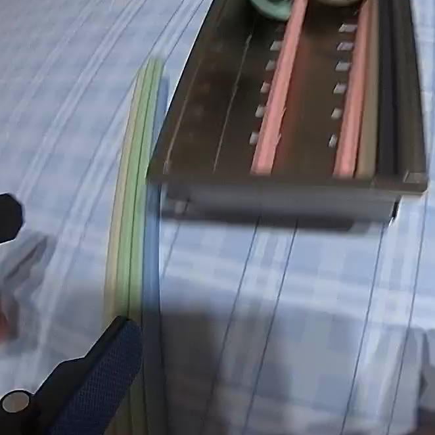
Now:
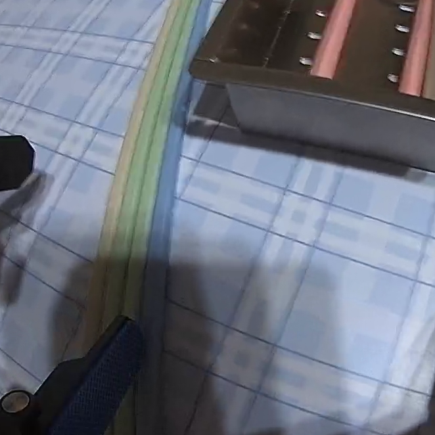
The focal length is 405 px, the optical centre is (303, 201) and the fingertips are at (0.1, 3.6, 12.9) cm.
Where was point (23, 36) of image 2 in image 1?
[11, 135]
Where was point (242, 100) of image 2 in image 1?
[198, 191]
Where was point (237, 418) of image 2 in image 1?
out of view
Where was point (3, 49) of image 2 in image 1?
out of view
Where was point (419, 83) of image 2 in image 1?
[354, 146]
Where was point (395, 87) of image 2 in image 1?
[333, 153]
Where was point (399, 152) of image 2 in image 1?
[342, 212]
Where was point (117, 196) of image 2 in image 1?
[112, 277]
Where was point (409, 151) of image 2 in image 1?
[350, 210]
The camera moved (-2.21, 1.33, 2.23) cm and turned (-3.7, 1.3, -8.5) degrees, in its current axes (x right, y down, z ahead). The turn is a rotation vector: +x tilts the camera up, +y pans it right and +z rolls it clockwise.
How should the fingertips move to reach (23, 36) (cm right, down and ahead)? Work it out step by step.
Match in image 1: (11, 135)
Lens distortion: too large to triangulate
Depth ≈ 18.5 cm
Right of the camera ≈ -16.8 cm
Down from the camera ≈ -9.9 cm
From the fingertips = (right, down, depth) − fingertips = (-16.8, -9.9, 18.5) − (0.1, 3.6, 12.9) = (-16.9, -13.5, 5.6) cm
Between the fingers? no
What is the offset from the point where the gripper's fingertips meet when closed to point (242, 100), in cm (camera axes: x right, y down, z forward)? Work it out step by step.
Match in image 1: (198, 191)
Lens distortion: small
Without the rotation = (198, 191) rotated by (3.7, -1.3, 8.5) degrees = (192, 148)
Shift in x = 192 − 242 = -50 px
Pixels from centre = 192 − 303 = -111 px
Depth = (focal length × move right − pixels from centre × move ahead) / shift = (405 × (-2.21) − (-111) × 2.23) / (-50) = (-895.05 − (-247.53)) / (-50) = -647.52 / (-50) = 13.0 cm
Right of the camera = (x − centre x) × depth / focal length = (242 − 303) × 13.0 / 405 = -2.0 cm
Down from the camera = (y − centre y) × depth / focal length = (100 − 201) × 13.0 / 405 = -3.2 cm
From the fingertips = (right, down, depth) − fingertips = (-2.0, -3.2, 13.0) − (0.1, 3.6, 12.9) = (-2.1, -6.8, 0.1) cm
Between the fingers? no
